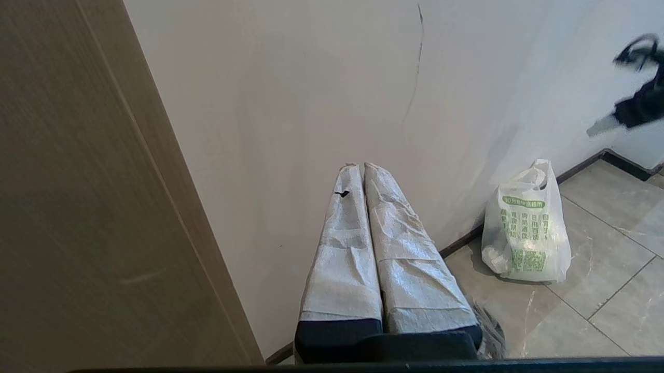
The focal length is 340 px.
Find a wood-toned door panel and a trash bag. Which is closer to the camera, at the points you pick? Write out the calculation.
Wood-toned door panel: pixel (78, 207), depth ≈ 17.8 cm
Trash bag: pixel (526, 227), depth ≈ 97.1 cm
Comparison: 17.8 < 97.1
Closer: wood-toned door panel
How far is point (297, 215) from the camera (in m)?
0.556
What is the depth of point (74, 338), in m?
0.226
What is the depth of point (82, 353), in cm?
23.8
